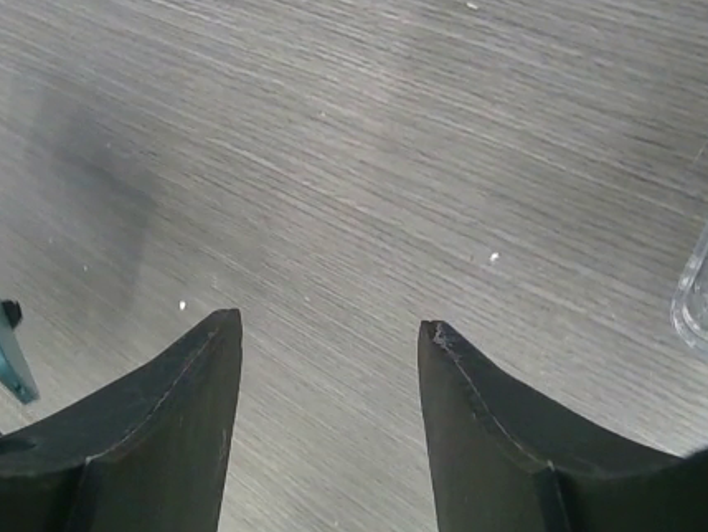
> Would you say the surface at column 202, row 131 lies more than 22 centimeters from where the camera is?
yes
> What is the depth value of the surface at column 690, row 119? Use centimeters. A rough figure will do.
20 centimeters
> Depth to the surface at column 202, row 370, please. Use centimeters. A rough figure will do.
11 centimeters
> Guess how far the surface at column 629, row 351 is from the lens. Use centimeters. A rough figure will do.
23 centimeters
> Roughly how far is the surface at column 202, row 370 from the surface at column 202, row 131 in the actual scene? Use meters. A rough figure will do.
0.22 meters
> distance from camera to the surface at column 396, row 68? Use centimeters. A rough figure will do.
25 centimeters
